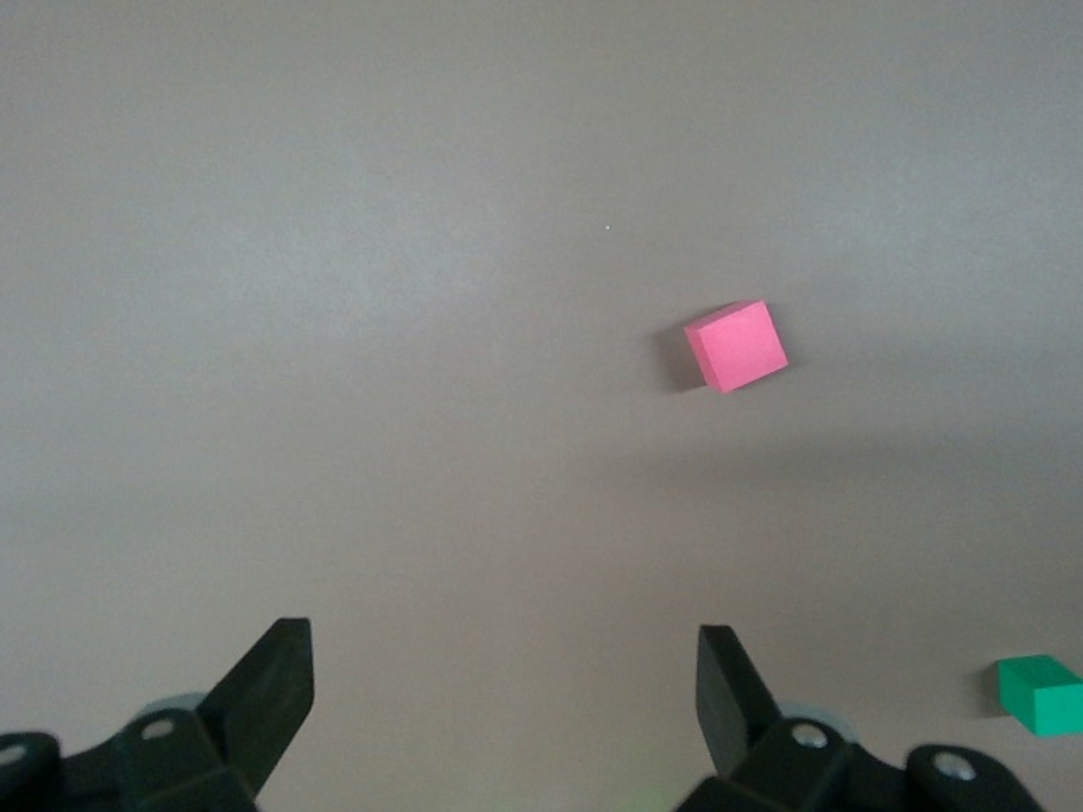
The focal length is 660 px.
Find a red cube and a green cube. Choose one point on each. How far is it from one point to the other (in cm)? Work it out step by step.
Red cube: at (738, 345), depth ≈ 54.2 cm
Green cube: at (1041, 696), depth ≈ 60.1 cm
Gap in the image plane ≈ 43.5 cm
Depth gap = 60.1 - 54.2 = 5.9 cm
Total distance = √(gap in the image plane² + depth gap²) = √(43.5² + 5.9²) = 43.9 cm
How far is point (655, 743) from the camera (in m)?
0.67
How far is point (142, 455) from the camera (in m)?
0.63
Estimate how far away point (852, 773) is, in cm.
10.0
